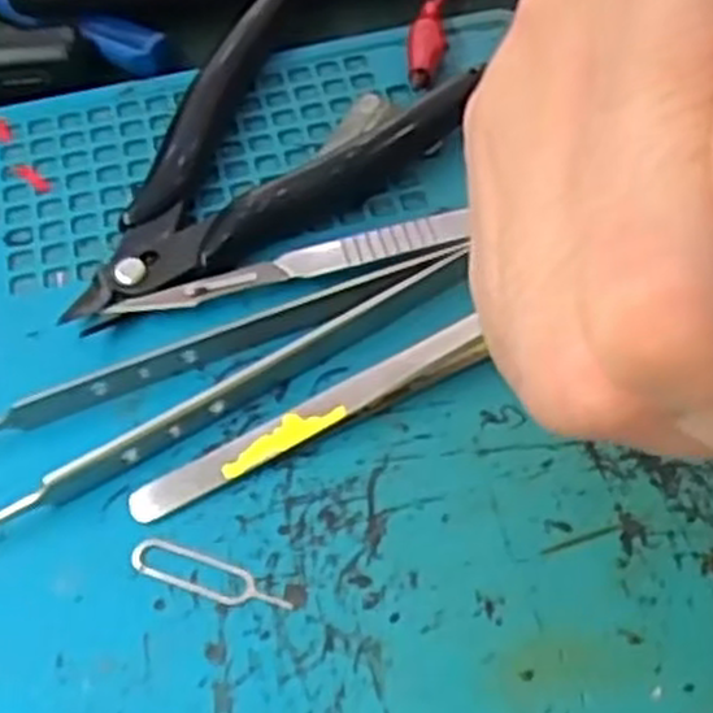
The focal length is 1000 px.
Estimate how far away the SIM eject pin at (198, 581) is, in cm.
18.9
